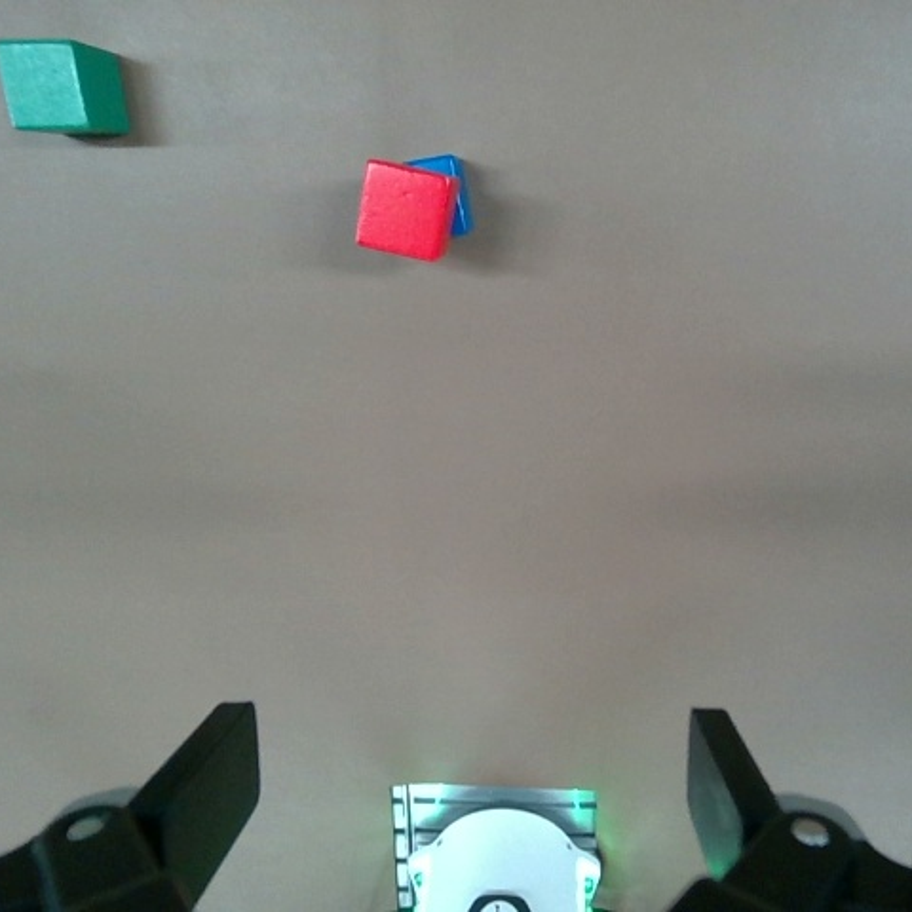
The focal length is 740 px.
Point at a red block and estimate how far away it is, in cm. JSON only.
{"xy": [407, 204], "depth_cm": 42.8}
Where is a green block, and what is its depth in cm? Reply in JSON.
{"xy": [61, 84], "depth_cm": 44.2}
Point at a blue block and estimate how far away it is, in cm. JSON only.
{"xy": [441, 162], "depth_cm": 46.5}
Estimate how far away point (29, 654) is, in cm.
63.8
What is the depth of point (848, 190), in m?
0.51
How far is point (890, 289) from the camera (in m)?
0.53
